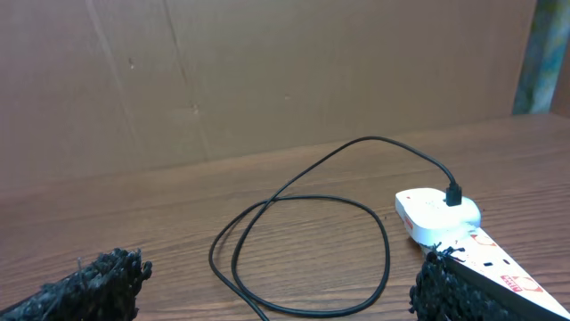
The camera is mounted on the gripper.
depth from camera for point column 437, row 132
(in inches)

23.5 in

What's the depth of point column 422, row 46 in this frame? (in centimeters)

55.2 cm

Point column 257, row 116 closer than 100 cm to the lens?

yep

